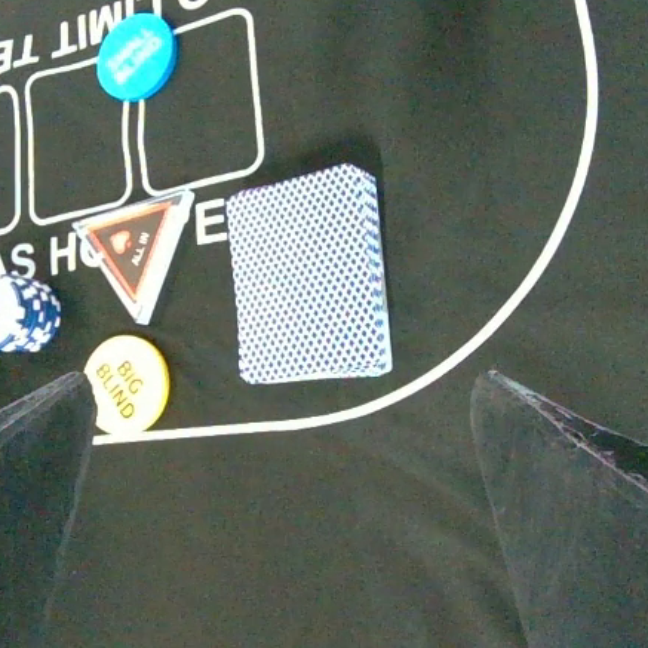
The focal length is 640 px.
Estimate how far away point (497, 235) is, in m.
0.270
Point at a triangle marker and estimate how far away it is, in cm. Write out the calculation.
Location: (131, 236)
Endpoints: (105, 277), (184, 225)
Size in the image = √((184 - 105)² + (277 - 225)²) = 95 px
Real size ≈ 5.0 cm
Depth = focal length · real size / size in the image = 640 · 5.0 / 95 = 33.7 cm
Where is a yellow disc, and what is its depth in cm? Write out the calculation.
Location: (126, 368)
Endpoints: (119, 335), (139, 431)
Size in the image = √((139 - 119)² + (431 - 335)²) = 98 px
Real size ≈ 5.0 cm
Depth = focal length · real size / size in the image = 640 · 5.0 / 98 = 32.7 cm
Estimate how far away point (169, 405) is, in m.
0.318
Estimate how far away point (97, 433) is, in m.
0.333
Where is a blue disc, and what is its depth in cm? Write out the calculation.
Location: (140, 43)
Endpoints: (117, 96), (157, 17)
Size in the image = √((157 - 117)² + (96 - 17)²) = 89 px
Real size ≈ 4.8 cm
Depth = focal length · real size / size in the image = 640 · 4.8 / 89 = 34.5 cm
